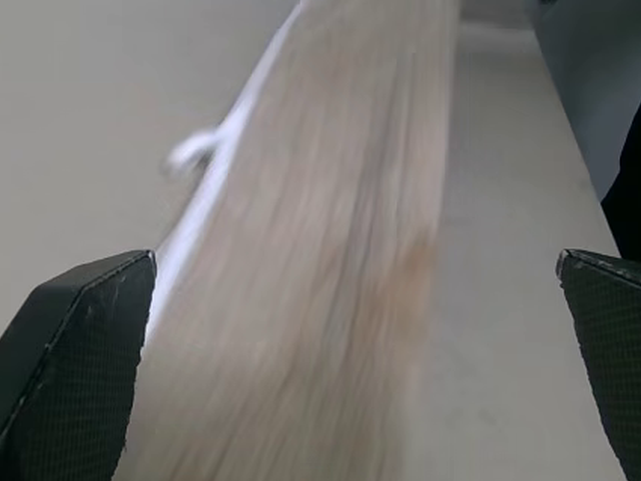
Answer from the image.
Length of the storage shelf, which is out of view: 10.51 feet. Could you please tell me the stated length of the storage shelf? The stated length of the storage shelf is 10.51 feet.
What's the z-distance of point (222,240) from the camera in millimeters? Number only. 250
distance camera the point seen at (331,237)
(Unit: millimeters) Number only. 257
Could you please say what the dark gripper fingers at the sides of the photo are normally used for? Grasping and holding objects.
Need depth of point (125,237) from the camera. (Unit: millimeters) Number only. 248
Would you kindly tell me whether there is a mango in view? No, there is no mango in view.
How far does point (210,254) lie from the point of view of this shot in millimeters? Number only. 244
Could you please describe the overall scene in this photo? A long, blurry strip with a streaked beige and brown look runs across a pale, plain surface, with a white edge along its left side. Dark, textured gripper fingers are visible at the lower left and right edges. The picture appears softened by motion blur.
